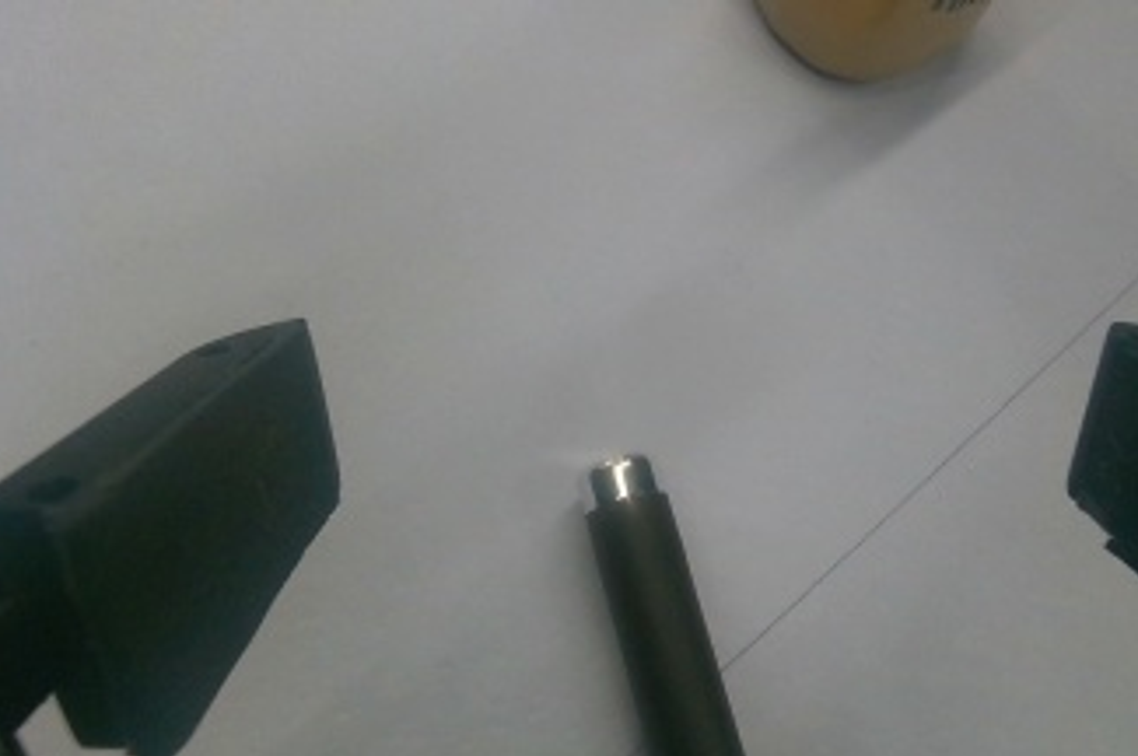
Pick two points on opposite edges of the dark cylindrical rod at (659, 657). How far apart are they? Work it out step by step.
Actual size: about 1.8 cm
Opposite edges: (628, 667), (709, 643)
Size in the image = sqrt((709 - 628)^2 + (667 - 643)^2) = 84 px
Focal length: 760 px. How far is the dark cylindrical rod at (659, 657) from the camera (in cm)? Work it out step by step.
Depth = focal length * actual size / size in the image = 760 * 1.8 / 84 = 16.3 cm
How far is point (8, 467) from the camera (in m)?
0.161
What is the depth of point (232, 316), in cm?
18.2
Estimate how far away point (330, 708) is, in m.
0.156
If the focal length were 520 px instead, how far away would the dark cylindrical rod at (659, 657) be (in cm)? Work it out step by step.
Depth = focal length * actual size / size in the image = 520 * 1.8 / 84 = 11.1 cm
